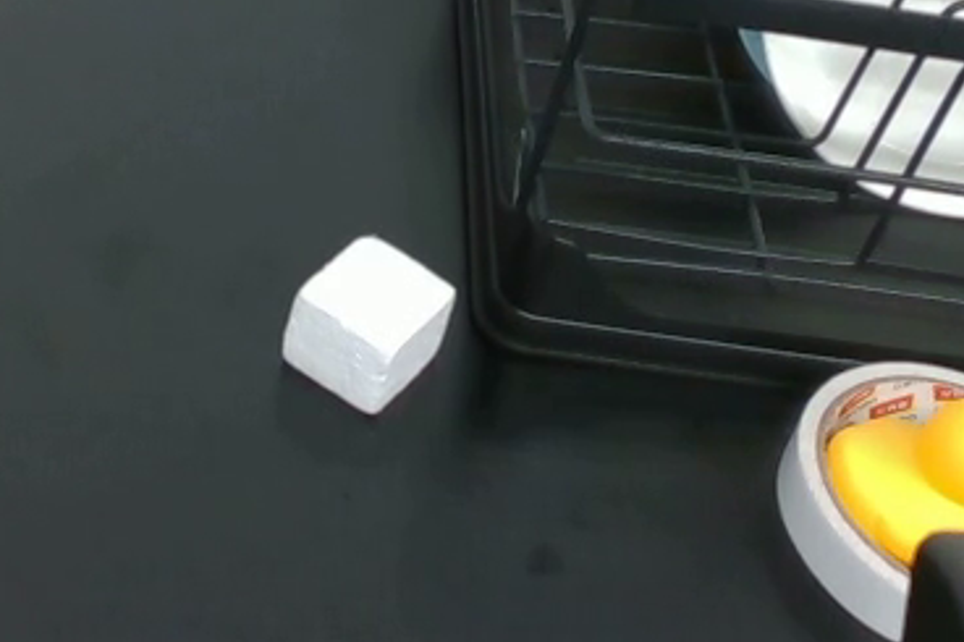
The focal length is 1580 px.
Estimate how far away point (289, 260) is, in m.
0.503
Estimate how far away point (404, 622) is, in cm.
40.5
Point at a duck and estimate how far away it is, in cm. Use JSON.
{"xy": [931, 470], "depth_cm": 44.4}
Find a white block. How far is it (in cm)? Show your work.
Location: (370, 323)
Endpoints: (324, 385), (410, 257)
Apparent size = √((410 - 324)² + (385 - 257)²) = 154 px
Actual size ≈ 4.5 cm
Distance from the camera = focal length · actual size / apparent size = 1580 · 4.5 / 154 = 46.2 cm
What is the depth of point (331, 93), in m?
0.577
